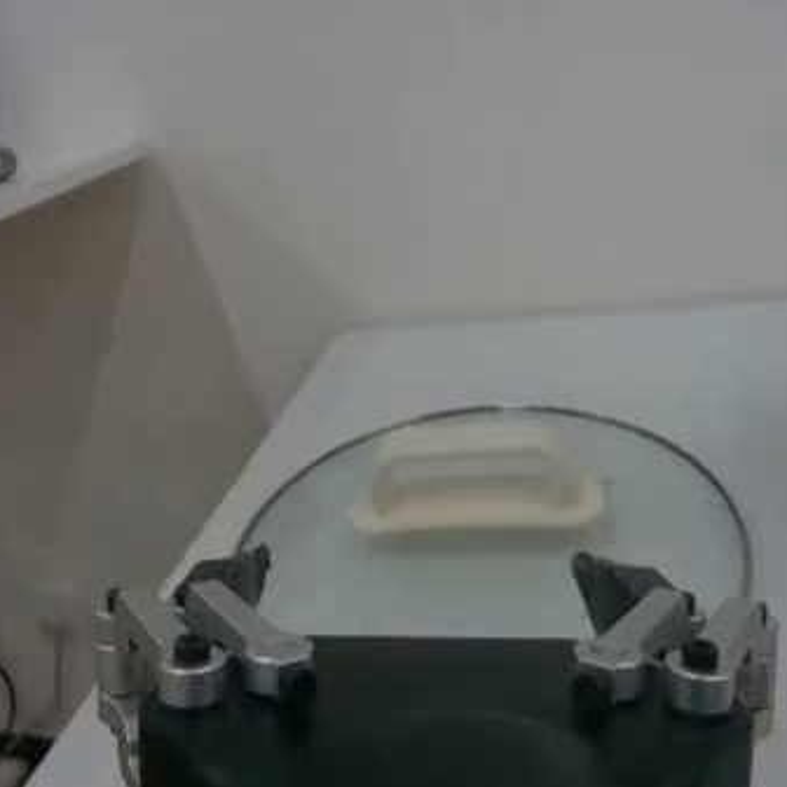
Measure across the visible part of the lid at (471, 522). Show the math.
Real size ≈ 28.0 cm
Edge pixels: (254, 522), (741, 522)
Size in pixels = 741 − 254 = 487 px
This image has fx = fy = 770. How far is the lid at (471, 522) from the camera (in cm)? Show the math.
Depth = focal length × real size ÷ size in pixels = 770 × 28.0 ÷ 487 = 44.3 cm
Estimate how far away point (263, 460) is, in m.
0.548
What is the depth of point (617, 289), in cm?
67.2
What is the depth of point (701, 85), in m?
0.593
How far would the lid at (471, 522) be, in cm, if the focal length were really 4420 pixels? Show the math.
Depth = focal length × real size ÷ size in pixels = 4420 × 28.0 ÷ 487 = 254.1 cm
